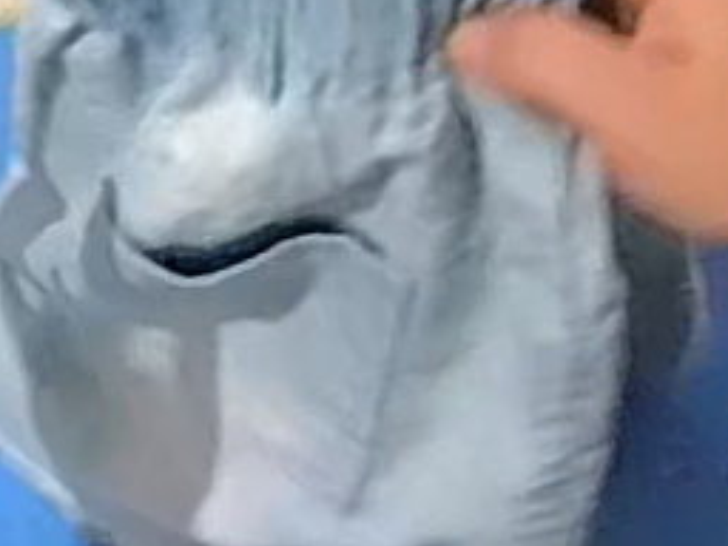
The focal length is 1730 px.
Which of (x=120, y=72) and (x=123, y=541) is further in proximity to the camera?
(x=123, y=541)

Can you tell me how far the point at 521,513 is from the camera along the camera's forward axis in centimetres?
48.9

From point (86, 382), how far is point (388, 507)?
146 mm

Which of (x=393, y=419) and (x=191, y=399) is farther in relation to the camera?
(x=191, y=399)

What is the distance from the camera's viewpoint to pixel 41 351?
61.4 centimetres

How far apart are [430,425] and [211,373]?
103 mm

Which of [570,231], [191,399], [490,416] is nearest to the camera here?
[570,231]

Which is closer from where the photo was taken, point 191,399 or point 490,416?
point 490,416

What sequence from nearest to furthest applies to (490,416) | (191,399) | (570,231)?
(570,231)
(490,416)
(191,399)

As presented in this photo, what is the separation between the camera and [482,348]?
1.513 ft

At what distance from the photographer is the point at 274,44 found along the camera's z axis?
39.8cm

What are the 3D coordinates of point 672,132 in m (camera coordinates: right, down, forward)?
(0.065, -0.030, 0.373)

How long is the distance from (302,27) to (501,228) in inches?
3.12

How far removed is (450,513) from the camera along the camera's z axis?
50.0 centimetres

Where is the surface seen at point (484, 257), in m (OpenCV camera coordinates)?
(0.030, -0.004, 0.443)

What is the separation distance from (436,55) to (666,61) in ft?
0.175

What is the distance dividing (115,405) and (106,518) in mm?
48

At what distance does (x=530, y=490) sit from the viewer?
1.579ft

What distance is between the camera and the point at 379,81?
39.8 centimetres

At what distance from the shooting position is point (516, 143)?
416mm

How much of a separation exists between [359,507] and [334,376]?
4.2cm

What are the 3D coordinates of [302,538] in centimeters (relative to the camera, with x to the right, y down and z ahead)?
(-1.9, 8.2, 54.1)

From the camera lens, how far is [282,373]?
52.9 cm
